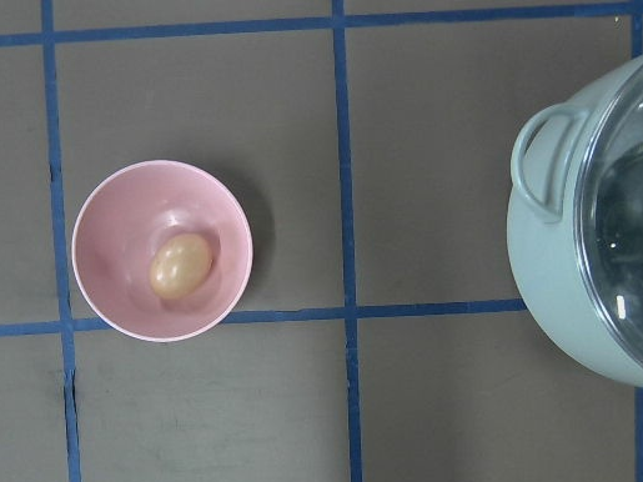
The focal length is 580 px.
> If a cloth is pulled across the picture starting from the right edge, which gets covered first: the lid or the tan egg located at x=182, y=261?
the lid
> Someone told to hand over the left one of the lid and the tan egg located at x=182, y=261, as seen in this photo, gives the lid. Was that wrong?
yes
